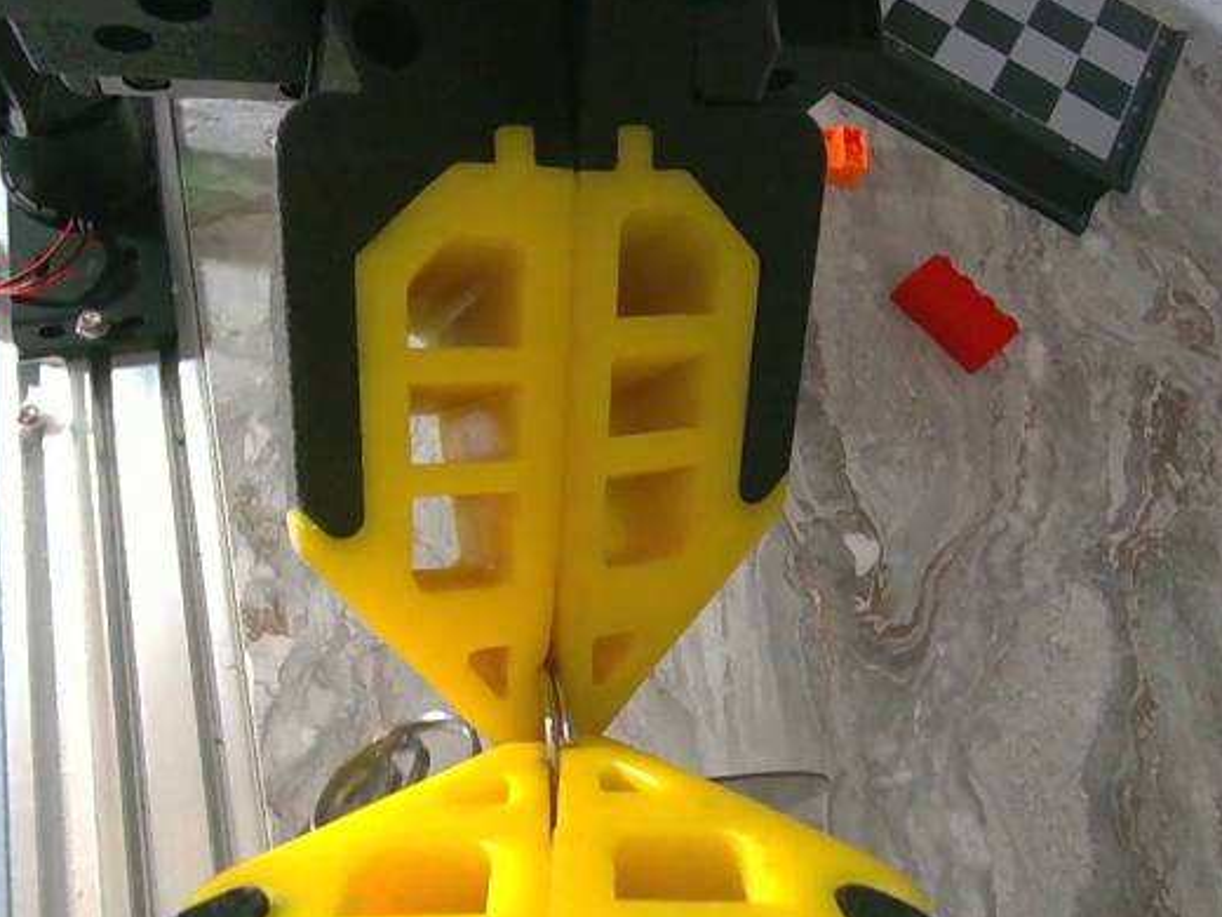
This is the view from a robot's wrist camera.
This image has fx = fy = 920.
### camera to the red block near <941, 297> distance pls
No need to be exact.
0.50 metres

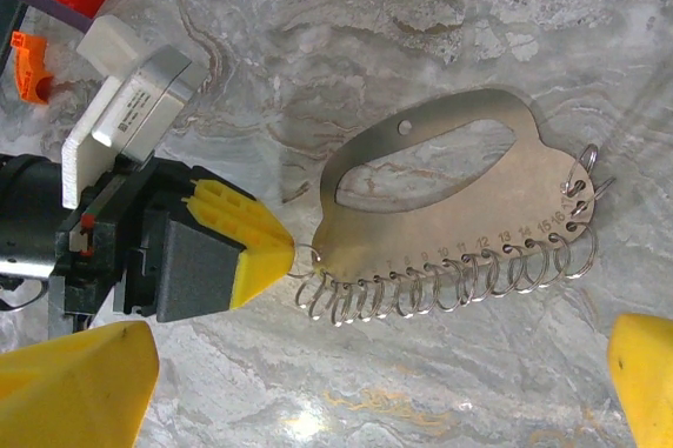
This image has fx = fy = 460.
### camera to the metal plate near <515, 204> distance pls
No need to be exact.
0.20 metres

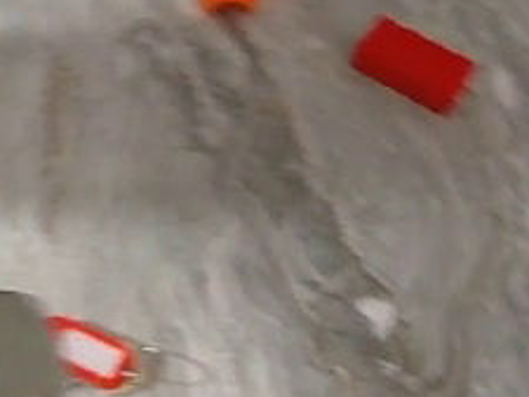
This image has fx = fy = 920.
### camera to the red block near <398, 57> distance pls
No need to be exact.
0.53 metres

